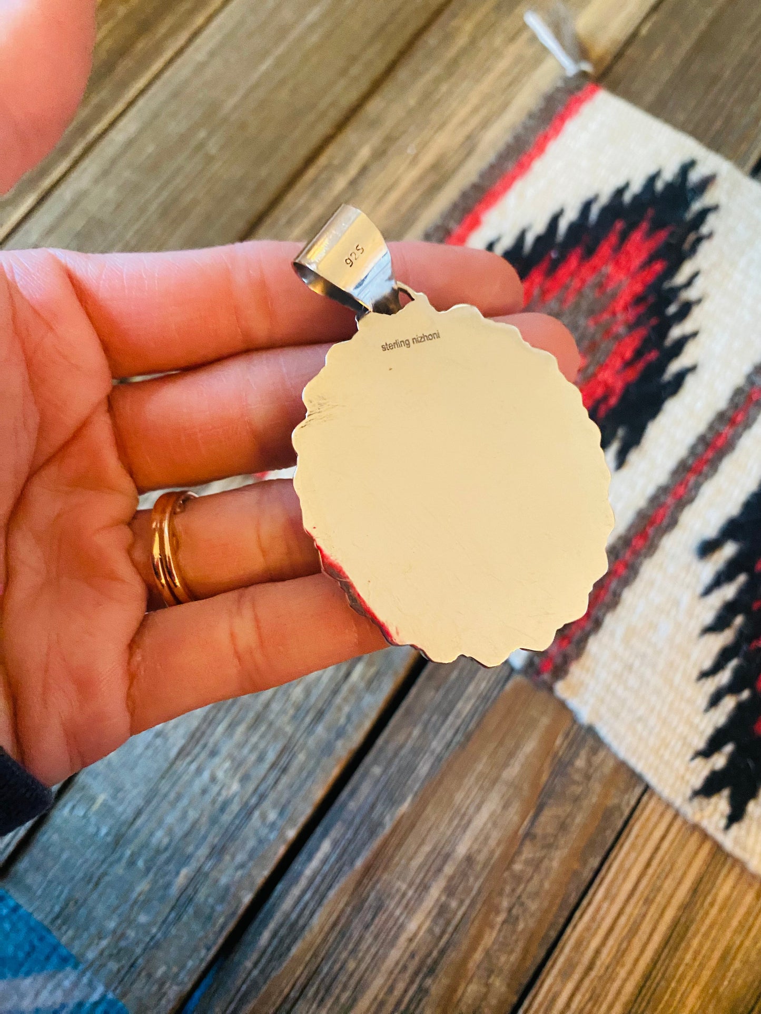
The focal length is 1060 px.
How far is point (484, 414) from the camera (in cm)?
17.1
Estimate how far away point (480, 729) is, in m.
0.196
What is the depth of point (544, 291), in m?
0.212
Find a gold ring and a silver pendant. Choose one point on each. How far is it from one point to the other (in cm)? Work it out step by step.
Gold ring: at (167, 546), depth ≈ 17.9 cm
Silver pendant: at (443, 465), depth ≈ 16.9 cm
Offset in the image plane ≈ 4.8 cm
Depth offset = 17.9 − 16.9 = 1.0 cm
Total distance = √(offset in the image plane² + depth offset²) = √(4.8² + 1.0²) = 4.9 cm
